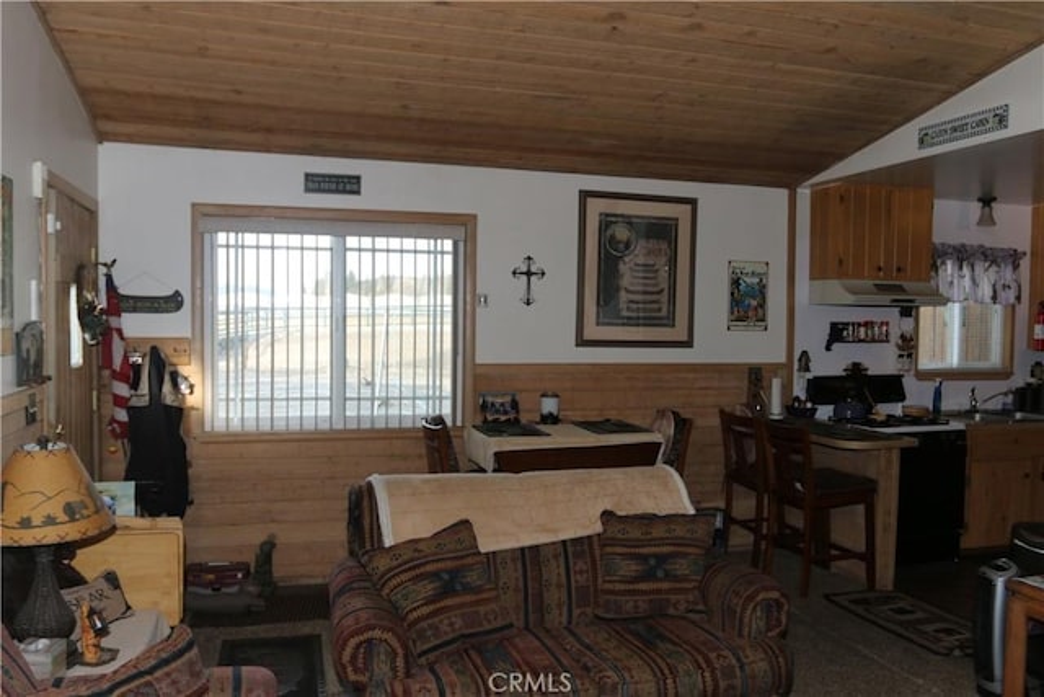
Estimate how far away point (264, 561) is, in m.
4.582
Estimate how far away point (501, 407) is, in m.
5.043
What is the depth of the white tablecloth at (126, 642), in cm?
268.9
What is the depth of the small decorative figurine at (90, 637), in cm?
247.7
